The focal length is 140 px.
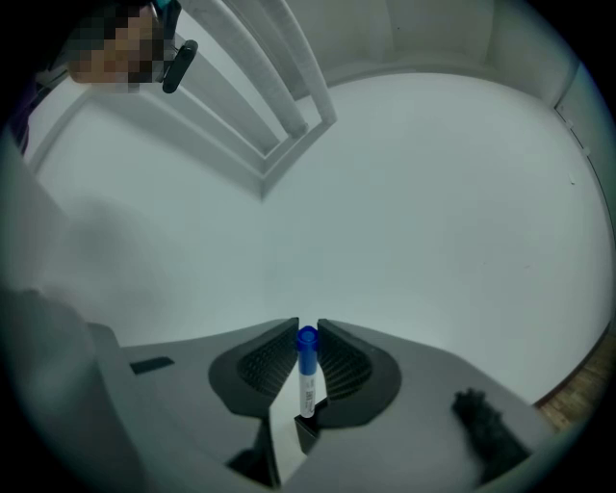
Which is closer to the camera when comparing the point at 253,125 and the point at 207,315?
the point at 207,315

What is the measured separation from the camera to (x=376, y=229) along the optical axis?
553mm

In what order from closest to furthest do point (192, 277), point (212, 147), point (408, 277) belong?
1. point (192, 277)
2. point (408, 277)
3. point (212, 147)

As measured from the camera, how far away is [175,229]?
389 mm

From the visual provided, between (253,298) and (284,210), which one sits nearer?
(253,298)

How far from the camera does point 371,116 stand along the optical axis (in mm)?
638

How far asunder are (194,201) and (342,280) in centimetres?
66.3

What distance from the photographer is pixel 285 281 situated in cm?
68.0

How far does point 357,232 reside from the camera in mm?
582

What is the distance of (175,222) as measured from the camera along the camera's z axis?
39.0 cm

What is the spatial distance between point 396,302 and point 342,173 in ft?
2.009

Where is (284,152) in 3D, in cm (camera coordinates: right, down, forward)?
(-15.7, -59.4, 83.3)

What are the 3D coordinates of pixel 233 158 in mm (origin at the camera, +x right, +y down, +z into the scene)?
(-402, -463, 656)

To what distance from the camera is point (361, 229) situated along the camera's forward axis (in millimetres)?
578

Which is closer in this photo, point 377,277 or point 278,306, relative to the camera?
point 377,277

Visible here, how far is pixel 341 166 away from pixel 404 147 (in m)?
0.328

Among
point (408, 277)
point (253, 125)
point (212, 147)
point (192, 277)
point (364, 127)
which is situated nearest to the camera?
point (192, 277)

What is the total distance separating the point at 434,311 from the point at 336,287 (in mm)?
401

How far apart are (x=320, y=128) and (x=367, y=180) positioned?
19.50 inches

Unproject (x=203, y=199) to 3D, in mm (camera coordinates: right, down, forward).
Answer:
(-424, -183, 497)

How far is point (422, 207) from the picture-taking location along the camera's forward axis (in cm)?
48.9

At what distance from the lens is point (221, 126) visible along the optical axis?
58.0 cm

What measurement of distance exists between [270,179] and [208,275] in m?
0.642
